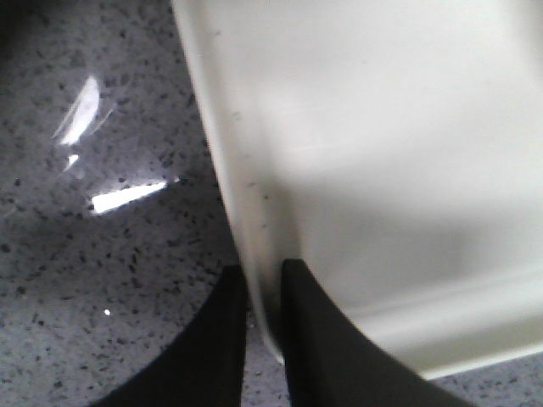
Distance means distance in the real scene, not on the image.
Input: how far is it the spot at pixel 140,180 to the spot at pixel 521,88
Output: 0.11 m.
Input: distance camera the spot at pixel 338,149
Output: 0.12 m.
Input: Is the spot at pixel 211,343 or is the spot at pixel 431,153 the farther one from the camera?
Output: The spot at pixel 431,153.
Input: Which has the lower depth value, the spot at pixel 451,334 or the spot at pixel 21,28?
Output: The spot at pixel 21,28.
